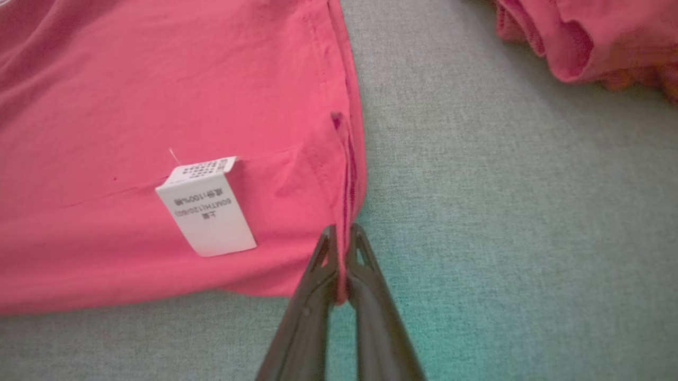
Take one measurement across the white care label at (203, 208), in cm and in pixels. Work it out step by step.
Actual span ≈ 4.0 cm
Edge pixels: (194, 163), (214, 255)
Span in pixels = sqrt((214 - 194)^2 + (255 - 163)^2) = 94 px
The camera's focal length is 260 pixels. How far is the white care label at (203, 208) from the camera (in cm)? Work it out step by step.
Depth = focal length * actual span / span in pixels = 260 * 4.0 / 94 = 11.1 cm
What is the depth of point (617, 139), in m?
0.137
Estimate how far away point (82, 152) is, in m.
0.140
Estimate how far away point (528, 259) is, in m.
0.117
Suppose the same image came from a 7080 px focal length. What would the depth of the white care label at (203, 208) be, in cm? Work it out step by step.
Depth = focal length * actual span / span in pixels = 7080 * 4.0 / 94 = 301.3 cm
